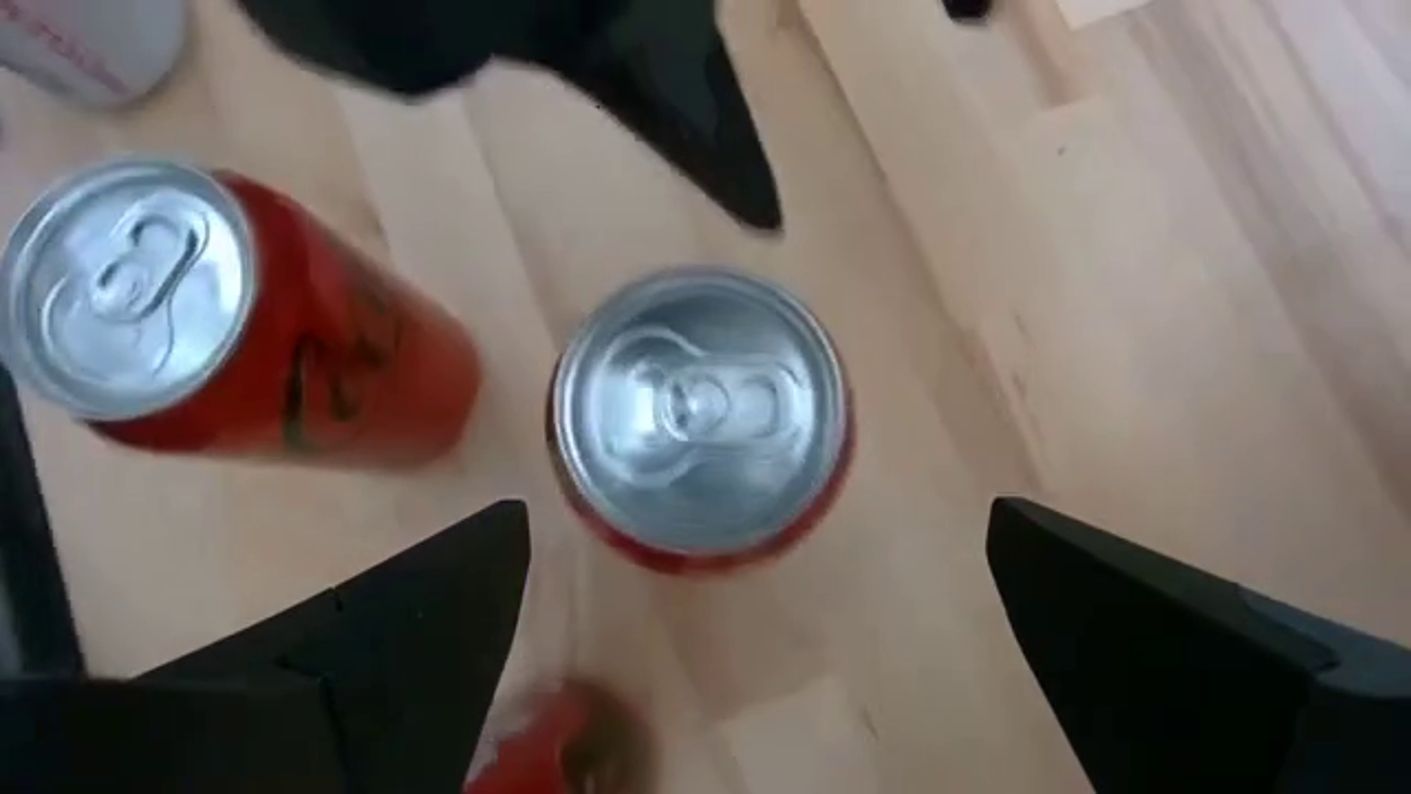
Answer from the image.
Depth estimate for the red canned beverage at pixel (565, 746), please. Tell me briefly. In camera coordinates, the red canned beverage at pixel (565, 746) has a depth of 0.182 m.
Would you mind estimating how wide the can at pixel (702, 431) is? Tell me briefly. Edge to edge, the can at pixel (702, 431) spans 0.056 m.
